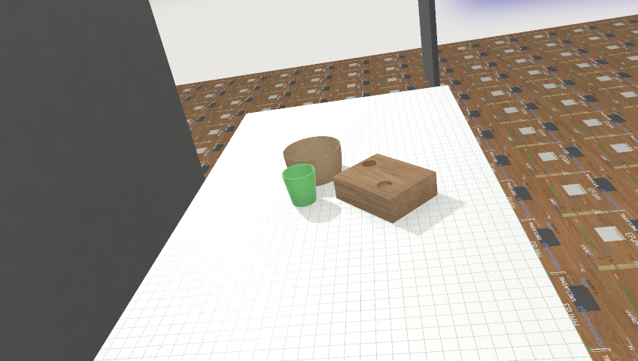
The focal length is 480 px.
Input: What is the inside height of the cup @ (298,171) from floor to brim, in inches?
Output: 2.7 in
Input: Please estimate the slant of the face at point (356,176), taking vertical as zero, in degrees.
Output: 90°
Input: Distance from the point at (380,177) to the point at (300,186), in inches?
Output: 6.4 in
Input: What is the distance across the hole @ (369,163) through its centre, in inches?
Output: 1.2 in
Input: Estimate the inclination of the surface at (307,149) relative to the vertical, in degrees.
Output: 5°
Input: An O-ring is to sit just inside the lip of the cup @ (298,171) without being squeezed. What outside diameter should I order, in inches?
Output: 2.5 in
